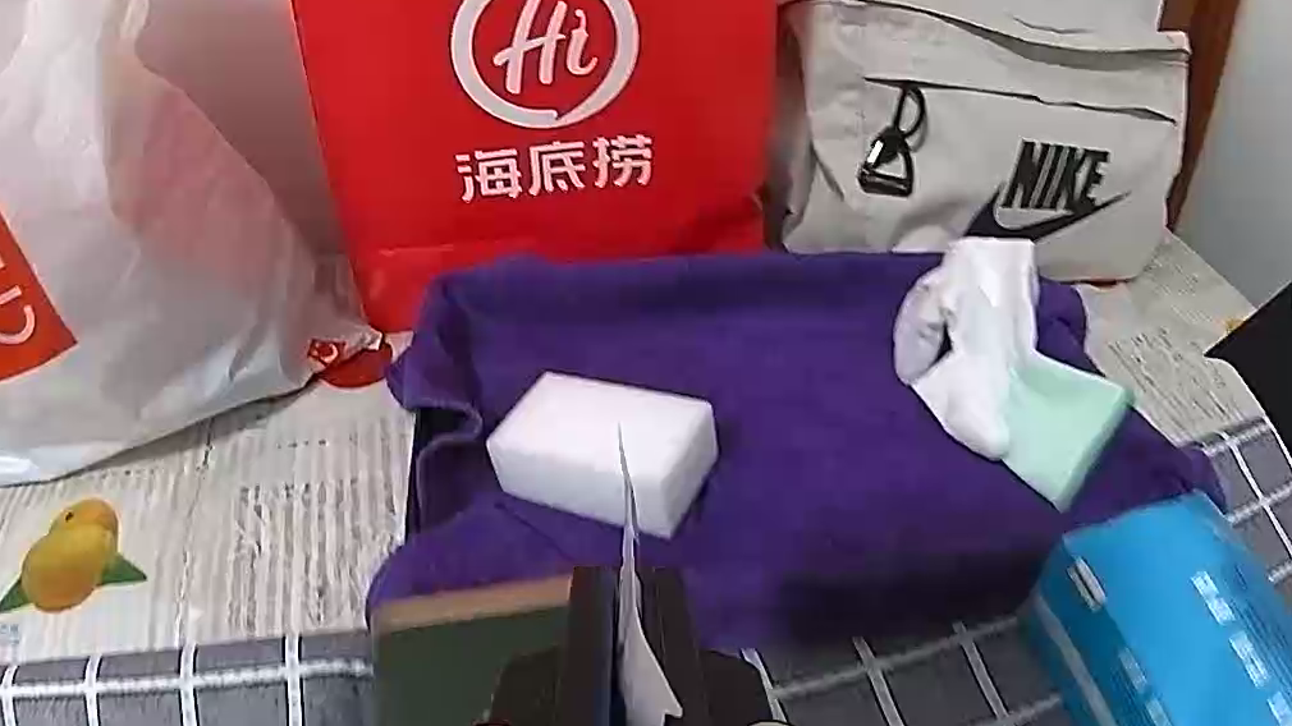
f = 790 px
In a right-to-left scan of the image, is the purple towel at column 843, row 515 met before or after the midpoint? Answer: before
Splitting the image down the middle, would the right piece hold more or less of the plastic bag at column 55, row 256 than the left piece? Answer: less
